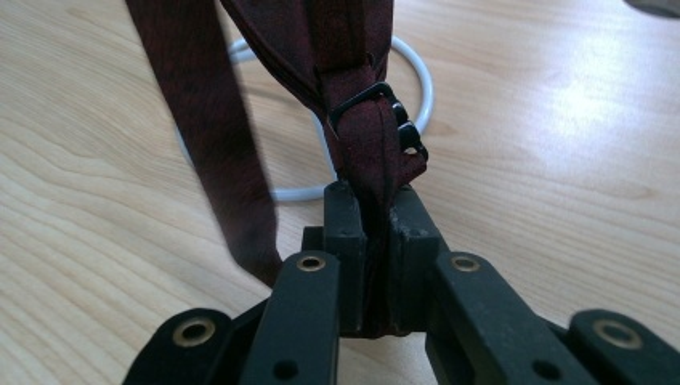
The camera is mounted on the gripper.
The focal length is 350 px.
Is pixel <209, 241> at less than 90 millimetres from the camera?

Nope

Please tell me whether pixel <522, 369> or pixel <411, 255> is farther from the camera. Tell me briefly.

That would be pixel <411, 255>.

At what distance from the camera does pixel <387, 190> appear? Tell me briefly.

90 millimetres from the camera.

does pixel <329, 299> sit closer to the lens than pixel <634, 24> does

Yep

